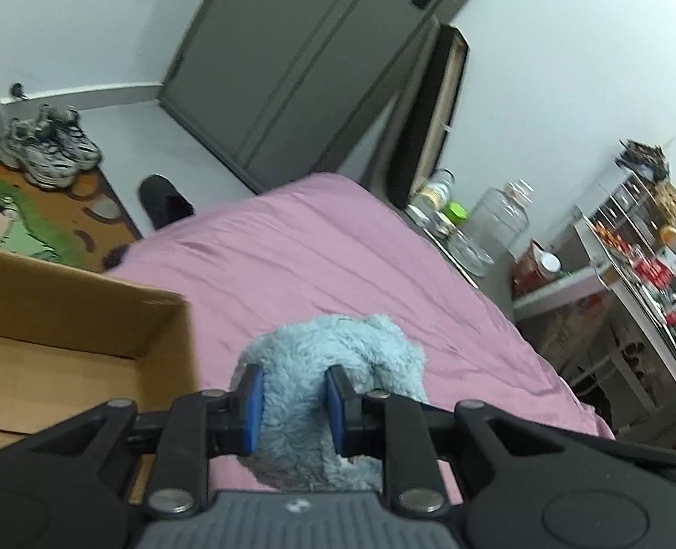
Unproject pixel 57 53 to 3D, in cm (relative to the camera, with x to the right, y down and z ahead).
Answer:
(-81.0, -66.0, 93.8)

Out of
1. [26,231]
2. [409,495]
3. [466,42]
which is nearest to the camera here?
[409,495]

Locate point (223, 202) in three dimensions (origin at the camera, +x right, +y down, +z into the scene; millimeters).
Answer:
(-367, -235, 1340)

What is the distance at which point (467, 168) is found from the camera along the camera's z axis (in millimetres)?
1199

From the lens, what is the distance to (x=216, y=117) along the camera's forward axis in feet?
4.748

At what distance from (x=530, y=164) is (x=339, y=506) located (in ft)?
4.081

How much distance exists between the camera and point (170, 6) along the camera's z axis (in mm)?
1169

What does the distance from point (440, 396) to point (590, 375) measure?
839 mm

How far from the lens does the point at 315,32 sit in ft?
3.935

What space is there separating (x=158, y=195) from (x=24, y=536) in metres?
1.167

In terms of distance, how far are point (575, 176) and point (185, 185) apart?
3.857 feet

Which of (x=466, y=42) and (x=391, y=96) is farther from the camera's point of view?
(x=391, y=96)

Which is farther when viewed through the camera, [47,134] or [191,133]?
[191,133]

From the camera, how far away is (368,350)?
16.3cm

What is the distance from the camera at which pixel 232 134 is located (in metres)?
1.451

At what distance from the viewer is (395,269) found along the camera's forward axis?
25.14 inches

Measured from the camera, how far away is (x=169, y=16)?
1213 millimetres
